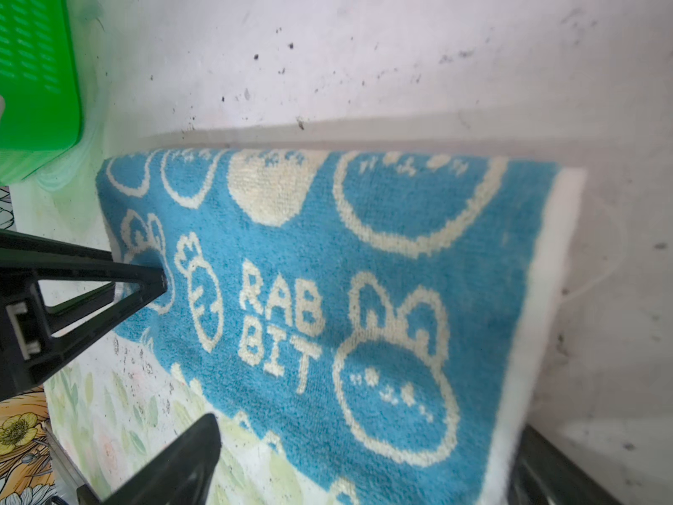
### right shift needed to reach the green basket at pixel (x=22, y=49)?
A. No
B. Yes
A. No

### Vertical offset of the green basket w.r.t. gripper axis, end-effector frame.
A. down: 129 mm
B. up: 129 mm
B. up: 129 mm

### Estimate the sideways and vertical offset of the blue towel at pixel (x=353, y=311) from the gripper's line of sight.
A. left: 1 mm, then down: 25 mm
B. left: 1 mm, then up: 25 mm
B. left: 1 mm, then up: 25 mm

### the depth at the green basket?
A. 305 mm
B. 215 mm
B. 215 mm

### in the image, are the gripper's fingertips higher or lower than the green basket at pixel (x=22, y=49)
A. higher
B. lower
B. lower

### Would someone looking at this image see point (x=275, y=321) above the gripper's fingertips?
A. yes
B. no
A. yes

